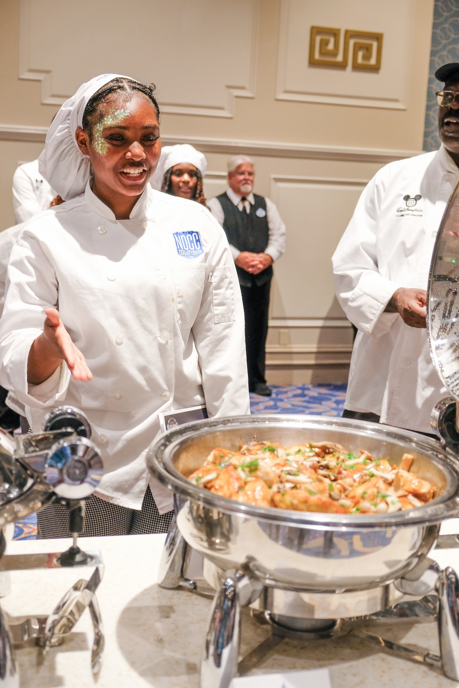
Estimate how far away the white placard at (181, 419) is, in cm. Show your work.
Edge pixels: (159, 423), (207, 414)
Actual size ≈ 9.6 cm
Size in the image = √((207 - 159)² + (423 - 414)²) = 49 px
Focal length ≈ 670 px
Depth = focal length · actual size / size in the image = 670 · 9.6 / 49 = 131.3 cm
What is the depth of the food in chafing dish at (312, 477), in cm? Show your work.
Edge pixels: (191, 474), (436, 491)
Actual size ≈ 31.7 cm
Size in the image = √((436 - 191)² + (491 - 474)²) = 246 px
Depth = focal length · actual size / size in the image = 670 · 31.7 / 246 = 86.3 cm
